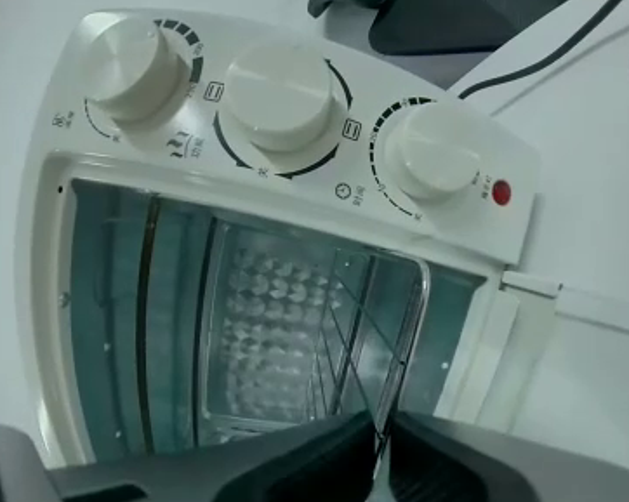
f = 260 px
Compute the norm of the vector from point (497,330) to point (264,264).
[1] 7 in [2] 12 in
=> [2]
what depth is point (567,304) at
[1] 2 in [2] 3 in
=> [2]
Estimate, in the real 3D scene, the distance from point (436,251) to point (343,75).
[1] 3 in [2] 2 in [3] 14 in [4] 7 in
=> [1]
Tell me if point (244,403) is farther away than point (497,330).
[1] No [2] Yes
=> [2]
What's the distance to point (315,320) from the camera position?
[1] 7 in [2] 3 in [3] 14 in [4] 30 in
=> [3]
I need to know if point (343,75) is closer than 7 in to the camera.
[1] Yes [2] No
=> [1]
distance camera point (436,251)
No need to be exact.
=> 4 in
So how far is point (244,403) from point (567,304)?
[1] 16 in [2] 9 in [3] 28 in
=> [1]
